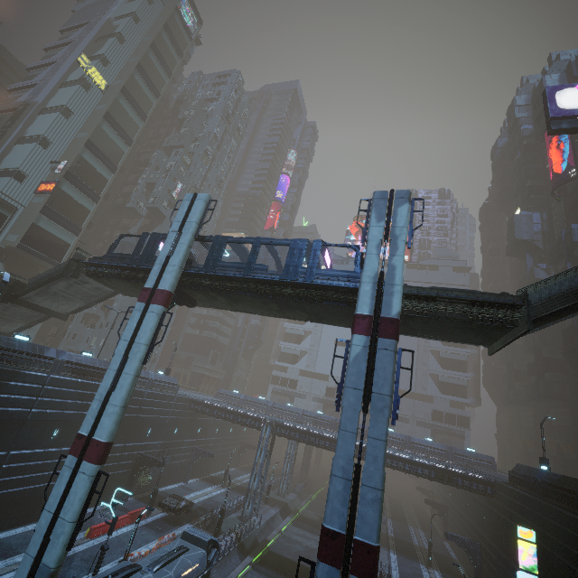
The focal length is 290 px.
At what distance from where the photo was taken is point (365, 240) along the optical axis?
54.6ft

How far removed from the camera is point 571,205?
4853cm

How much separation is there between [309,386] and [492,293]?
6964 cm

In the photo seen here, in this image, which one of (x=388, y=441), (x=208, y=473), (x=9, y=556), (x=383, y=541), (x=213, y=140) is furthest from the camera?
(x=213, y=140)

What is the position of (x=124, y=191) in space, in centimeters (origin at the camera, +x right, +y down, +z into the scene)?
(-3358, -1978, 5888)

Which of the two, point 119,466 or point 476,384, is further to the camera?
point 476,384

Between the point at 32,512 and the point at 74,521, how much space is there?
17370 mm

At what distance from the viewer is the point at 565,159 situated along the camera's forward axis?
51688 millimetres

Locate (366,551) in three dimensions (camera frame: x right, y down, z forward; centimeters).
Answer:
(287, 977, 1076)

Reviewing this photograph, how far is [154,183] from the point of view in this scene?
2266 inches

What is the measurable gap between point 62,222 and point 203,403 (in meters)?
32.2

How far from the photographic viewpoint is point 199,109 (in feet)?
219

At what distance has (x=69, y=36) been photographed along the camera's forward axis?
2213 inches

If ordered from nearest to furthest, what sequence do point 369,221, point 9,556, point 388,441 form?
1. point 369,221
2. point 9,556
3. point 388,441

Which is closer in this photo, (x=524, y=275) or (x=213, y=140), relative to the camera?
(x=524, y=275)

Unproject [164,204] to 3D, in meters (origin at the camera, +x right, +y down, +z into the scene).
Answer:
(-23.87, -16.23, 55.56)

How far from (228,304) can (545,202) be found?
222 ft

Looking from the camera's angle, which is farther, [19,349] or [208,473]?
[208,473]

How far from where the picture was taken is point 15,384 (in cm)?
2269

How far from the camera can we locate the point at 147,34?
52.0m

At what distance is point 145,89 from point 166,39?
12.2 meters

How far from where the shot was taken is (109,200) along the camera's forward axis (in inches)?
2419

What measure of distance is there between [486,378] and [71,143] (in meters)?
96.7
